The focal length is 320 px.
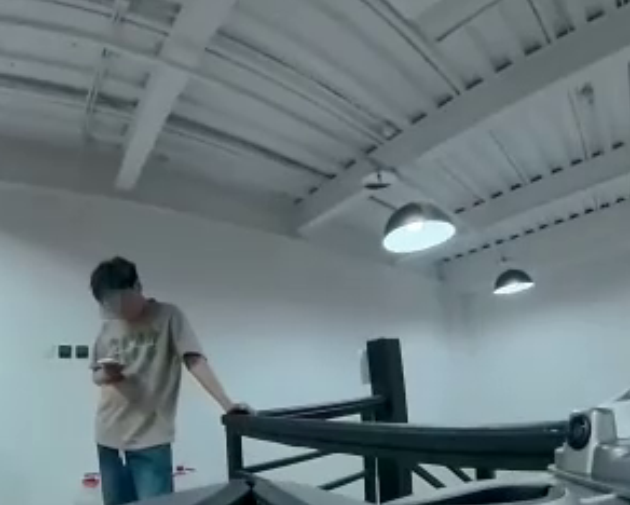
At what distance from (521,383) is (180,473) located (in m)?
4.290

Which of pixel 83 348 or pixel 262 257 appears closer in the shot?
pixel 83 348

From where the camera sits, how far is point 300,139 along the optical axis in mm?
2567

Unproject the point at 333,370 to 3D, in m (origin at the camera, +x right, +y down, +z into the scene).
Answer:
(0.202, 1.095, 2.985)

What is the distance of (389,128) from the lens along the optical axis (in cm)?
262.6

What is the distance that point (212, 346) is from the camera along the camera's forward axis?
2245 millimetres

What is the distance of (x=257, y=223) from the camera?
2.981m

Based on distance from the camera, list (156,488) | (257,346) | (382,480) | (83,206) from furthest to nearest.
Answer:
(257,346) → (83,206) → (382,480) → (156,488)

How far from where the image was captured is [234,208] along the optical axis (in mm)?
2853

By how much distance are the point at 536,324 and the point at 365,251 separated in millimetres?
2491

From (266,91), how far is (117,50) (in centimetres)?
95.9

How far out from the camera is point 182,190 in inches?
99.89

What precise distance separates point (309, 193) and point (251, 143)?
2.926 feet

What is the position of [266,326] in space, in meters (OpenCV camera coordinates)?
(-0.392, 0.611, 2.642)

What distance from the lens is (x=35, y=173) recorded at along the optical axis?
1.733 metres

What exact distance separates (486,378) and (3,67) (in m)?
5.771

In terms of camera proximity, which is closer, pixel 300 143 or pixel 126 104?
pixel 126 104

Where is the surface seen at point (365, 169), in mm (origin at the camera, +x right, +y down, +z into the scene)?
(426, -690, 2811)

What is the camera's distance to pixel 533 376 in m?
3.867

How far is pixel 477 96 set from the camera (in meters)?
2.211

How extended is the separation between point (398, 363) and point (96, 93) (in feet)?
7.884

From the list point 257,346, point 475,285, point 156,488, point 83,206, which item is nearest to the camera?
point 156,488

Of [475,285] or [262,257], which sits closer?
[262,257]
